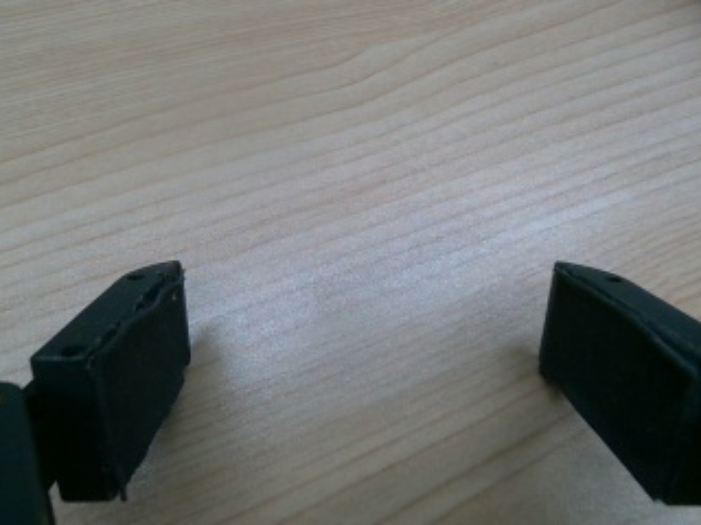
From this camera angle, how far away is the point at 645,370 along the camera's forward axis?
0.069 metres

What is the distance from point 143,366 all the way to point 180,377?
0.025 metres

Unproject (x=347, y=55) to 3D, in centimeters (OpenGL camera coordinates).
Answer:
(-0.1, 6.6, -15.1)

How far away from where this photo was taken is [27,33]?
0.149 meters

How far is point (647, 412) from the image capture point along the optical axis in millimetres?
68

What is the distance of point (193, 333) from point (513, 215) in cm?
8.4

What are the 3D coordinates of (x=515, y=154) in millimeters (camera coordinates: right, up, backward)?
(45, 30, -135)

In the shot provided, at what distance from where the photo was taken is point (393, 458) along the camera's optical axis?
95mm

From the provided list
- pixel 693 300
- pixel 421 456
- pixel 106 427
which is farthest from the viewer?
pixel 693 300

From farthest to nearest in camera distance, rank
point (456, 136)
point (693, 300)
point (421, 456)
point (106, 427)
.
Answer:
point (456, 136) → point (693, 300) → point (421, 456) → point (106, 427)

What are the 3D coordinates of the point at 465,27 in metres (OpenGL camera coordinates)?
(0.038, 0.078, -0.161)

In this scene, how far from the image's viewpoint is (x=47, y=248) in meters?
0.112

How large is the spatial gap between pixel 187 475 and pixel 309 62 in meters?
0.121

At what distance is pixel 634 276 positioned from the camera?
0.387 ft

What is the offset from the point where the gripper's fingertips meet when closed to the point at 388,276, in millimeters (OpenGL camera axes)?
(7, 4, 0)

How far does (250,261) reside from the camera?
0.373 ft

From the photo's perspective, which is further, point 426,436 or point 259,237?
point 259,237

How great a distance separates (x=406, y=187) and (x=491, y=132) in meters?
0.033

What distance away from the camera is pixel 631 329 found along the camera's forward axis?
2.78 inches

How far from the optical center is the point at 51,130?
13.0 cm

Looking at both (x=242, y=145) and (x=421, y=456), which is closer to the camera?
(x=421, y=456)

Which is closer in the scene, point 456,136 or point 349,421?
point 349,421

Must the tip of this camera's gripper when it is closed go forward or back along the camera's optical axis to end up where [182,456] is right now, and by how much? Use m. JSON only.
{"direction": "back", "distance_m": 0.022}

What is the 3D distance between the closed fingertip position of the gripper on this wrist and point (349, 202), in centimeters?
2.5

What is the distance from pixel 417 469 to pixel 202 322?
0.180 feet

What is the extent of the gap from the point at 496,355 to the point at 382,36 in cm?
10.9

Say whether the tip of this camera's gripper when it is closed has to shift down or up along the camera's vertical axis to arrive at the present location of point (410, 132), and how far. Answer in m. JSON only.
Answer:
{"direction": "up", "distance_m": 0.045}
